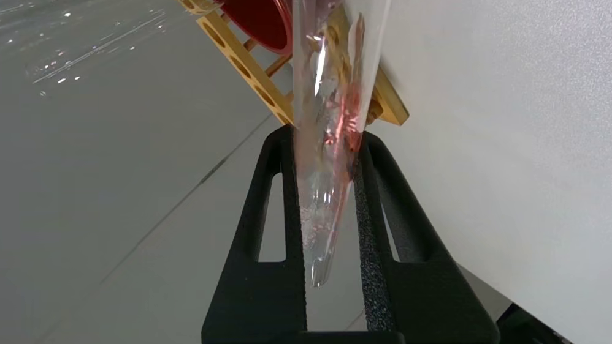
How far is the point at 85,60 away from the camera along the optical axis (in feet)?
1.45

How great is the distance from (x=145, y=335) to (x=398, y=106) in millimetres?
496

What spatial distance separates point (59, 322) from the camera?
0.53 metres

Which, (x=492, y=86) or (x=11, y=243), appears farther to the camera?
(x=11, y=243)

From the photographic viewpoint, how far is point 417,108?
0.34 m

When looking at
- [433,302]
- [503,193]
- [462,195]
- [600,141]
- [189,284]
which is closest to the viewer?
[433,302]

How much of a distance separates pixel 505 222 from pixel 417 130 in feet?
0.41

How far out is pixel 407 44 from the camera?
279 mm

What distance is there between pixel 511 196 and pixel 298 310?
1.031 ft

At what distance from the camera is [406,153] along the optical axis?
1.498 ft

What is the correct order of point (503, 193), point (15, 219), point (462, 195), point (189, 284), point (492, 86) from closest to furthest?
point (492, 86) < point (503, 193) < point (462, 195) < point (15, 219) < point (189, 284)

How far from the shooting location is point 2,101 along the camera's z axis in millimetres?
425

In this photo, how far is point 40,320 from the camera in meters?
0.52

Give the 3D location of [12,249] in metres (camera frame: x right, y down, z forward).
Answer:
(-0.365, 0.097, 0.478)

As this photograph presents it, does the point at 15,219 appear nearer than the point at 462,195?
No

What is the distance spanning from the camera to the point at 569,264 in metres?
0.35

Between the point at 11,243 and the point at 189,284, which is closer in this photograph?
the point at 11,243

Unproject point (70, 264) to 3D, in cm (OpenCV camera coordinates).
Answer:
(-30.9, 12.1, 51.1)

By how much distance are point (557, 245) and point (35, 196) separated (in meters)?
0.56

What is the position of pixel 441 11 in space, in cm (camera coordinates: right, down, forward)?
(7.8, -9.2, 22.5)

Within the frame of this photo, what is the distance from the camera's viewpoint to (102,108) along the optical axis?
46.9 cm

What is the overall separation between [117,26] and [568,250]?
1.644 feet

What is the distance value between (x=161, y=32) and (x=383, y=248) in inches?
18.18
